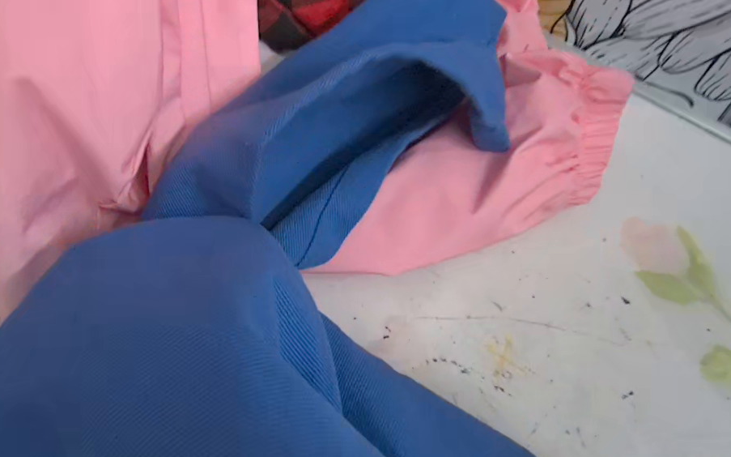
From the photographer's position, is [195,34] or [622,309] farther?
[622,309]

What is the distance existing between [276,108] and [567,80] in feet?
0.668

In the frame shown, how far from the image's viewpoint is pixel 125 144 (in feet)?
0.745

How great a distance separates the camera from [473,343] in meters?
0.359

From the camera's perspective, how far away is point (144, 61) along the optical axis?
0.742 feet

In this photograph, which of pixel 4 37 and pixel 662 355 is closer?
pixel 4 37

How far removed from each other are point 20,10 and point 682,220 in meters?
0.436

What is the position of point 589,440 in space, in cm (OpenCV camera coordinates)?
(12.4, 11.6, 34.9)

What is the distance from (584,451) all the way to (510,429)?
4.3cm

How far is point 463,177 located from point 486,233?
3.3cm

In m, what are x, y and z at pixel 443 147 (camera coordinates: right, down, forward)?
(0.042, -0.045, 0.350)

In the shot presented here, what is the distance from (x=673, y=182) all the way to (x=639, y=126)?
0.048m

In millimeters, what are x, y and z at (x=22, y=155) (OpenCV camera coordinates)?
(-139, -28, 198)

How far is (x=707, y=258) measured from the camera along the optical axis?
17.02 inches

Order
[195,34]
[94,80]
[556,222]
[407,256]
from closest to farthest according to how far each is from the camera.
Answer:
[94,80], [195,34], [407,256], [556,222]

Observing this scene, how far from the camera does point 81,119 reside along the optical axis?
20.7 cm

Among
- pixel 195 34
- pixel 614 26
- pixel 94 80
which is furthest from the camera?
pixel 614 26

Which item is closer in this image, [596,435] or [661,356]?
[596,435]

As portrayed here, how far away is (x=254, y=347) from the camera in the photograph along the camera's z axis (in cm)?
17.4

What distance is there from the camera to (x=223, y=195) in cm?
24.4

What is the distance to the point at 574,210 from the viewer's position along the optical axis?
0.422 meters

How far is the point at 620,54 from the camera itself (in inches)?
22.41

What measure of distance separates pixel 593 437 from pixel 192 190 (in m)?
0.269
